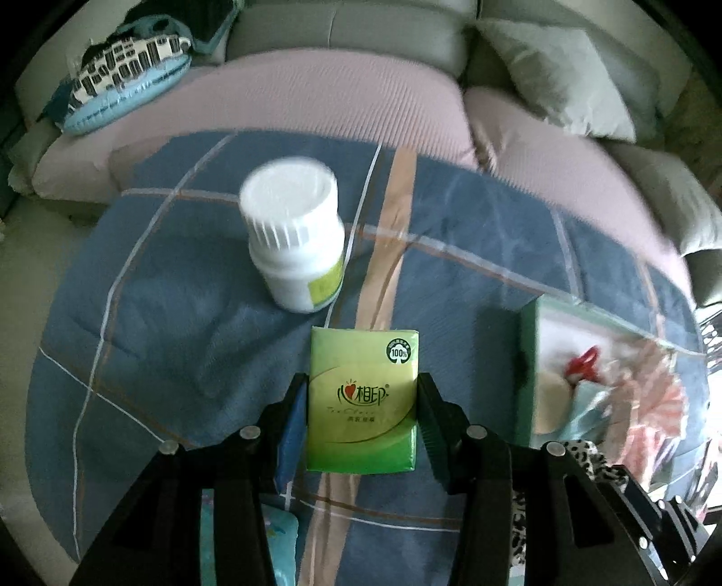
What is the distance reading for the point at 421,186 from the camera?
0.258m

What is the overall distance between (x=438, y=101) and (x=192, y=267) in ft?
1.739

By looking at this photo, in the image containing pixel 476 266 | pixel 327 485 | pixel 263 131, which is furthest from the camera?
pixel 263 131

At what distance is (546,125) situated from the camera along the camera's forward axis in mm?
406

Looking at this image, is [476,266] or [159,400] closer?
[159,400]

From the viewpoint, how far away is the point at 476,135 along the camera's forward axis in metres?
0.385

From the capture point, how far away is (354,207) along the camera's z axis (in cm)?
23.7

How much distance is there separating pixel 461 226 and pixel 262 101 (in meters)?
0.388

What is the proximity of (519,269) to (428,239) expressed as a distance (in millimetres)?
95

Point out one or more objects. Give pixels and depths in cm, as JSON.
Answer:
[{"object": "blue blanket", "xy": [171, 343], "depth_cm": 17.6}]

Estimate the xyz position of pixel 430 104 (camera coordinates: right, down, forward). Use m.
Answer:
(0.132, -0.382, 0.397)

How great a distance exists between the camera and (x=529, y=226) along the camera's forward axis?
0.257 meters

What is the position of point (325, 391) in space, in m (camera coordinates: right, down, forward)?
(-0.013, 0.032, 0.105)

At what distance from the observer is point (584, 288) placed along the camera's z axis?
229 millimetres

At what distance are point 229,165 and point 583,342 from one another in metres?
0.412

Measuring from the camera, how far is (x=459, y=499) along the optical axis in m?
0.150

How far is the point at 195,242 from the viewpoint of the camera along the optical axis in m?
0.208

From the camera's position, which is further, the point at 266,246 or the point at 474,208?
the point at 474,208
